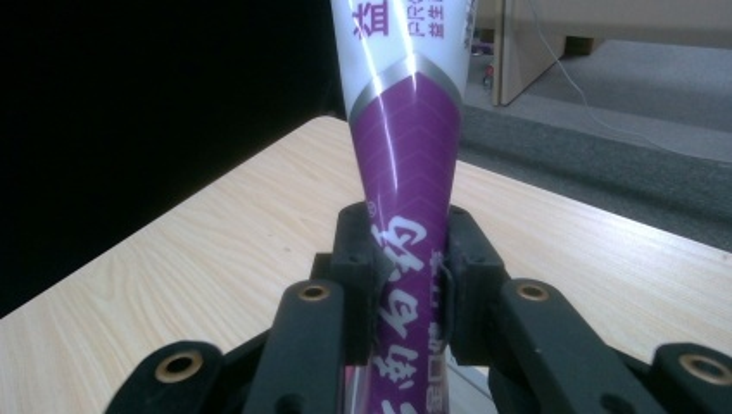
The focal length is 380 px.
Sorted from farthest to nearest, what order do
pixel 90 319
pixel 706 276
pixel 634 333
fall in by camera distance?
pixel 90 319 > pixel 706 276 > pixel 634 333

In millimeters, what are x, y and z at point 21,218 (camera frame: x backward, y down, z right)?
(-428, 13, -395)

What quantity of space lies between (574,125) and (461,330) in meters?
1.717

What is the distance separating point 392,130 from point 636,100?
75.93 inches

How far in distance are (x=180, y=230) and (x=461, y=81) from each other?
421mm

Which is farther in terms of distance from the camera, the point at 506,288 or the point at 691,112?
the point at 691,112

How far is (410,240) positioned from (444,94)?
3.2cm

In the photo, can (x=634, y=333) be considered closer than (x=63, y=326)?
Yes

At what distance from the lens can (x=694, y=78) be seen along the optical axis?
5.286 feet

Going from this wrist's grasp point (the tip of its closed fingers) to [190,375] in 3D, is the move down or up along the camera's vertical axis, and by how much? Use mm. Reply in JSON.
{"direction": "down", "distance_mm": 19}

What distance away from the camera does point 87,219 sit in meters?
0.477

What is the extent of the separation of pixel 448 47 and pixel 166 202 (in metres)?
0.560

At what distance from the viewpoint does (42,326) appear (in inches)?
14.27

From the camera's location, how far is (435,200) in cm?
8.2

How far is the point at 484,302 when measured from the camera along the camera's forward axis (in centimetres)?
7.5

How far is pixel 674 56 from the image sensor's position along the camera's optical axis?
1.769 meters

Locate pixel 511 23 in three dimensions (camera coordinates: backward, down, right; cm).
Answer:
(-158.1, -77.9, 62.1)

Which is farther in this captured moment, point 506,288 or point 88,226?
point 88,226

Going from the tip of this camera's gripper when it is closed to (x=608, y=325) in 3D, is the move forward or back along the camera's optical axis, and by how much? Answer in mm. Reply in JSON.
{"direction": "forward", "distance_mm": 153}

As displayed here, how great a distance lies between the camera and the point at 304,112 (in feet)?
2.247

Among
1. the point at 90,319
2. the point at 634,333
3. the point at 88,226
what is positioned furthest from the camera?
the point at 88,226

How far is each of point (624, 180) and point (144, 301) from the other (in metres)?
1.434

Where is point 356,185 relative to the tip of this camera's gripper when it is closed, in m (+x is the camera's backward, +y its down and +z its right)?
(-0.320, -0.031, -0.019)

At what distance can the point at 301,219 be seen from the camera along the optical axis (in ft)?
1.328

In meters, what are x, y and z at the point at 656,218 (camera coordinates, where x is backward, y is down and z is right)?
(-1.140, 0.035, 0.893)

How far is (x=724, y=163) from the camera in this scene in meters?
1.239

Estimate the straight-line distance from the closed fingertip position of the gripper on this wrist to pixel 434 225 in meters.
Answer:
0.031
